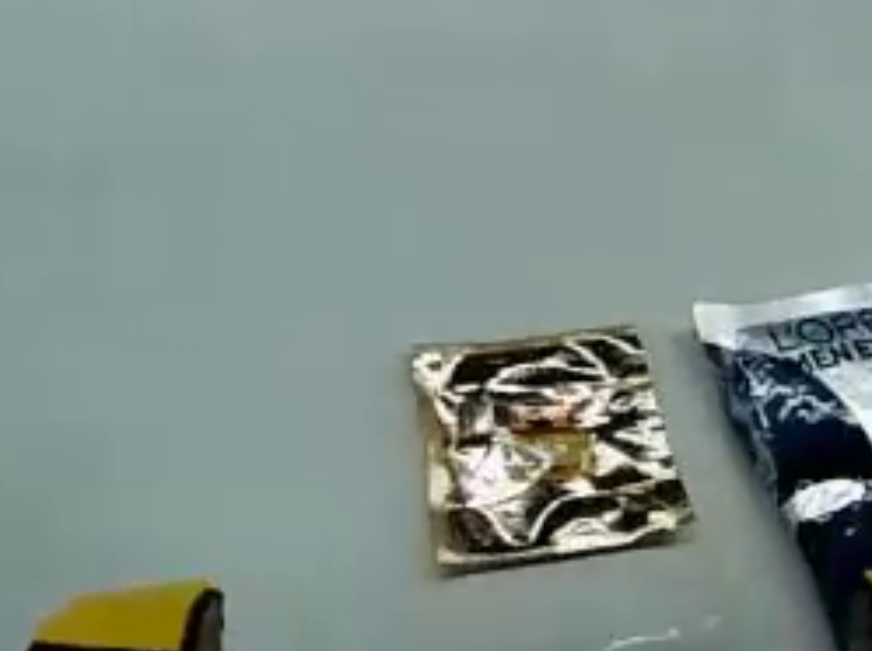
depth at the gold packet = 188 millimeters.
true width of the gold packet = 62 millimeters.
